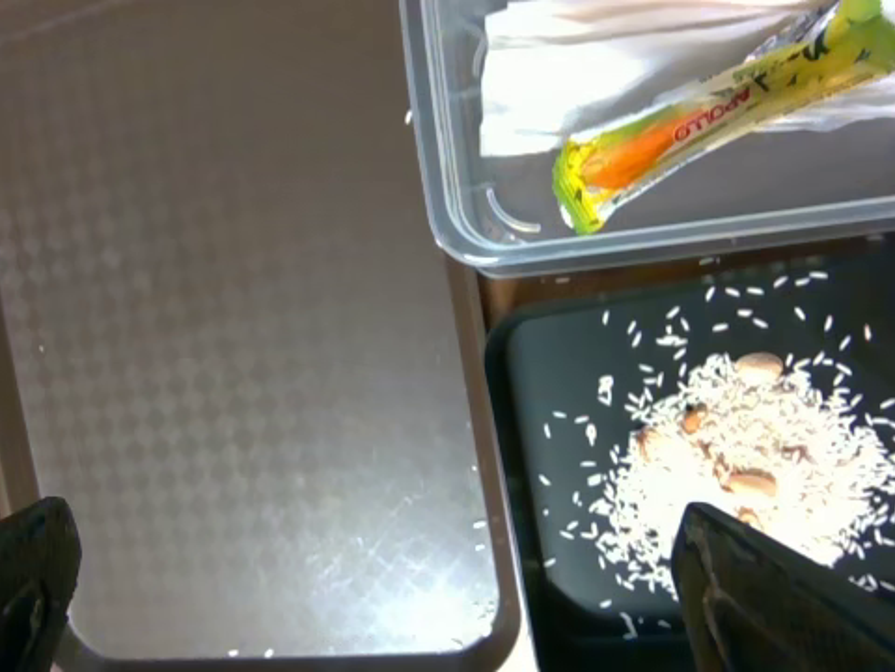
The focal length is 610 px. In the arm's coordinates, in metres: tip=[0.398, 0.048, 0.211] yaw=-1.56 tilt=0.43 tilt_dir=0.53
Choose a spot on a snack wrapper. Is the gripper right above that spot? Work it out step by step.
Snack wrapper: at (623, 155)
Where the gripper would land: (466, 381)
Error right in the image: about 0.066 m
Error up in the image: about 0.099 m
Image right, in the arm's axes = (cos(yaw), sin(yaw)) = (cos(-1.56), sin(-1.56)) = (0.011, -1.000)
Image up, in the arm's axes = (-sin(yaw), cos(yaw)) = (1.000, 0.011)
Move = error right * image right + error up * image up = 0.066 * (0.011, -1.000) + 0.099 * (1.000, 0.011) = (0.100, -0.065) m
Goal = tip + move = (0.398, 0.048) + (0.100, -0.065) = (0.498, -0.017) m
Distance to move = sqrt(0.100^2 + (-0.065)^2) = 0.119 m
Lined up (within 0.02 m)? 0.119 >= 0.02, so no
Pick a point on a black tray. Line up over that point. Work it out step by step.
Black tray: at (892, 290)
Where the gripper would land: (466, 381)
Error right in the image: about 0.180 m
Error up in the image: about 0.044 m
Image right, in the arm's axes = (cos(yaw), sin(yaw)) = (cos(-1.56), sin(-1.56)) = (0.011, -1.000)
Image up, in the arm's axes = (-sin(yaw), cos(yaw)) = (1.000, 0.011)
Move = error right * image right + error up * image up = 0.180 * (0.011, -1.000) + 0.044 * (1.000, 0.011) = (0.046, -0.180) m
Goal = tip + move = (0.398, 0.048) + (0.046, -0.180) = (0.444, -0.132) m
Distance to move = sqrt(0.046^2 + (-0.180)^2) = 0.186 m
Lined up before moving (within 0.02 m)? 0.186 >= 0.02, so no
